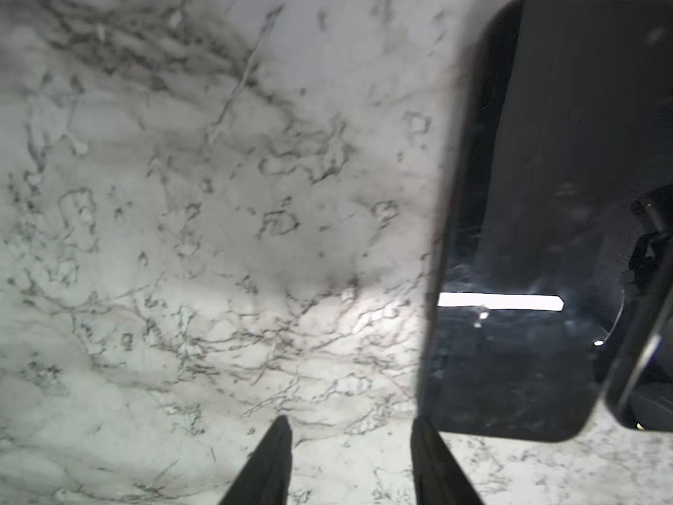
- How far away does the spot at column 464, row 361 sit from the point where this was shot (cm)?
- The camera is 11.9 centimeters from the spot at column 464, row 361.
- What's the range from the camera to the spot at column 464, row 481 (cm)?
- Approximately 6.4 centimeters.
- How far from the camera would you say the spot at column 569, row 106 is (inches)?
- 3.4 inches from the camera.
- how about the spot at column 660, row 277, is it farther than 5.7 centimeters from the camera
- yes
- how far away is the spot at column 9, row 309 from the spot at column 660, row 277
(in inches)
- I get 10.1 inches.
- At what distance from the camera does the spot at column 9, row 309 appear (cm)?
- Approximately 14.0 centimeters.
